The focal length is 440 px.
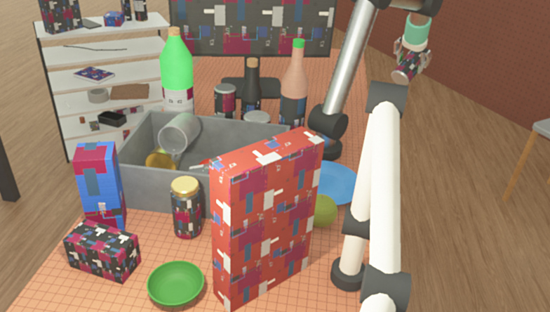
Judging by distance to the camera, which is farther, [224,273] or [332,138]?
[332,138]

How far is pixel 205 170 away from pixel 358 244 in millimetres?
411

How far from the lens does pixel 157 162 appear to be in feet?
3.708

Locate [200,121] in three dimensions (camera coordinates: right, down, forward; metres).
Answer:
(-0.195, -0.092, 1.152)

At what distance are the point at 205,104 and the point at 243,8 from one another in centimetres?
33.5

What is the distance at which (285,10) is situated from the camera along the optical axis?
56.98 inches

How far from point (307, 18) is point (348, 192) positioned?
67.0 cm

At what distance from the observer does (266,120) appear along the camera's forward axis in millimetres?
1175

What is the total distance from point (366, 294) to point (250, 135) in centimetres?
67.1

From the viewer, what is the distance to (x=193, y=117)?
108.2 cm

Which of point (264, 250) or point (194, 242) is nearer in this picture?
point (264, 250)

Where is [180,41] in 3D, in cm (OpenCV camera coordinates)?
(-24.9, -30.3, 115.4)

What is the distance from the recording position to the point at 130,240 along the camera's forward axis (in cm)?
82.3

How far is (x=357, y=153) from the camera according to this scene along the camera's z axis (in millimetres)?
1267

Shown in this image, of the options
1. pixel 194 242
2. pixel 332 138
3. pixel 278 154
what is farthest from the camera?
pixel 332 138

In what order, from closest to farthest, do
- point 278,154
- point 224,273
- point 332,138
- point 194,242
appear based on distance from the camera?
point 278,154
point 224,273
point 194,242
point 332,138

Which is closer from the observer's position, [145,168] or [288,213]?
[288,213]

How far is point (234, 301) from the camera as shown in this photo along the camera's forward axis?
2.556 feet

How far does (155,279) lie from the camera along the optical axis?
0.822 metres

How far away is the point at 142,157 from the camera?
44.50 inches

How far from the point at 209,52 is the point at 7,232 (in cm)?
127.3

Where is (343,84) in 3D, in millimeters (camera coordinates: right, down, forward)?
(179, -186, 1144)

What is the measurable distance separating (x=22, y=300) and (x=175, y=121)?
0.472 m
